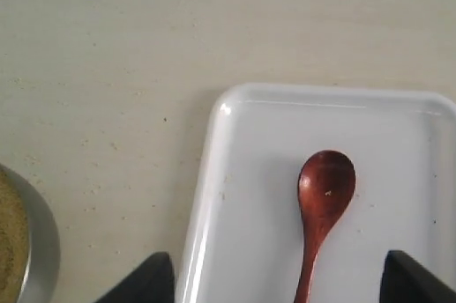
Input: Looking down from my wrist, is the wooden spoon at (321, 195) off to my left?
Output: No.
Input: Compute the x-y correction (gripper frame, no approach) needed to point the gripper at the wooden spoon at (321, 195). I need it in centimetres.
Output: It's 3.2 centimetres right and 5.5 centimetres down.
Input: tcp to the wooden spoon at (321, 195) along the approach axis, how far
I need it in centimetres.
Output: 18.6 centimetres ahead.
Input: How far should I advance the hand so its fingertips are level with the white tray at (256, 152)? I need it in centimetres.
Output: 22.5 centimetres from the fingertips.
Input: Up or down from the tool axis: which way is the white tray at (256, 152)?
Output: Shift down.
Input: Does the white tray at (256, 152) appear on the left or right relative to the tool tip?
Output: Going by the photo, left.
